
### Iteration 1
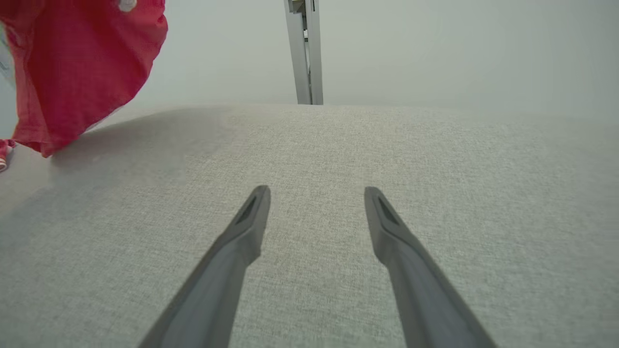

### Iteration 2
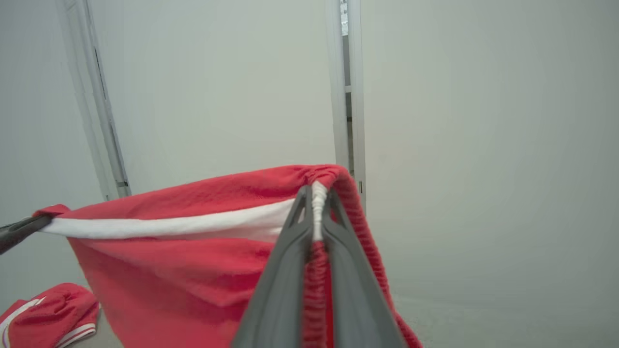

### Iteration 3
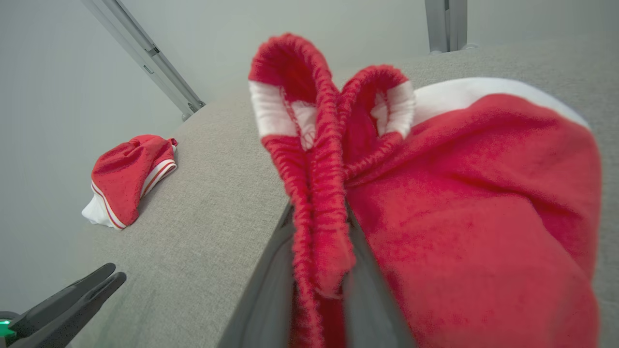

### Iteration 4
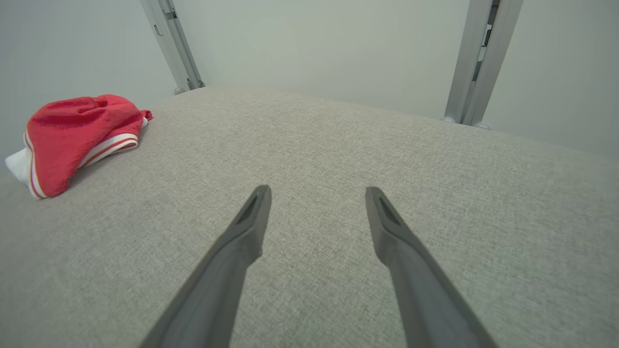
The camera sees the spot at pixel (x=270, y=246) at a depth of 155 millimetres.
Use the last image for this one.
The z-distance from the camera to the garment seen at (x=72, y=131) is 255 millimetres.
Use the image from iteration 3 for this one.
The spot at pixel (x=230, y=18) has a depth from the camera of 688 millimetres.
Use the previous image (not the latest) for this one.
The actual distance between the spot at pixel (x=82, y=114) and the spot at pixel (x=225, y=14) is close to 561 millimetres.
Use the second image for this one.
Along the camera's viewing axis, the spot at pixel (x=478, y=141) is 529 millimetres out.
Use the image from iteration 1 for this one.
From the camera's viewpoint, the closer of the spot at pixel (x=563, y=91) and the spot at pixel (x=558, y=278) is the spot at pixel (x=558, y=278).
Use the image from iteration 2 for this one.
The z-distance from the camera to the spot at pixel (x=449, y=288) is 620 millimetres.
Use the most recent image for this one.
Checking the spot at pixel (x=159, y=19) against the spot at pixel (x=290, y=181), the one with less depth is the spot at pixel (x=290, y=181).
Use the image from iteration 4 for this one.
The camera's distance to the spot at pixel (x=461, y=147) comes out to 221 millimetres.
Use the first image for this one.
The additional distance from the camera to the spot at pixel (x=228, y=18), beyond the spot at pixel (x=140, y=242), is 402 millimetres.
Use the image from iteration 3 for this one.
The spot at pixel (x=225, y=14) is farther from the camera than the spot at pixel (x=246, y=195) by 442 millimetres.
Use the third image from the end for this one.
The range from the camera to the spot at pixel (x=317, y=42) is 624 millimetres.
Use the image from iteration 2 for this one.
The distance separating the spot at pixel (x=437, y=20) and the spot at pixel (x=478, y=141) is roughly 283 millimetres.
